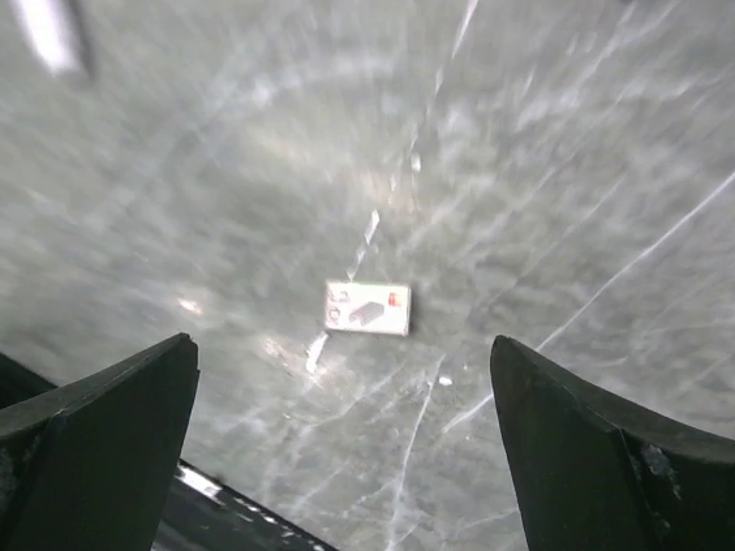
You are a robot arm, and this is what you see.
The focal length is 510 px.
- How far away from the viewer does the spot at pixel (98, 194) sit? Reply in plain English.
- The spot at pixel (98, 194) sits about 38.6 centimetres away.
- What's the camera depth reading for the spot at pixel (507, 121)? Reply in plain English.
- Looks like 33.2 centimetres.
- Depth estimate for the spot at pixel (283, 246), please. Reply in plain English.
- Roughly 35.6 centimetres from the viewpoint.
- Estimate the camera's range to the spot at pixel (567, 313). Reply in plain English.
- 31.9 centimetres from the camera.
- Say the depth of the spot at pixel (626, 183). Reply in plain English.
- The camera is 31.7 centimetres from the spot at pixel (626, 183).
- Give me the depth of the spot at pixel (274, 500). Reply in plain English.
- It's roughly 34.7 centimetres from the lens.
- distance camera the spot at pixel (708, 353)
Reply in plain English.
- Somewhere near 30.3 centimetres.
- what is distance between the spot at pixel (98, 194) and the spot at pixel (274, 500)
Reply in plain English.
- roughly 26.1 centimetres
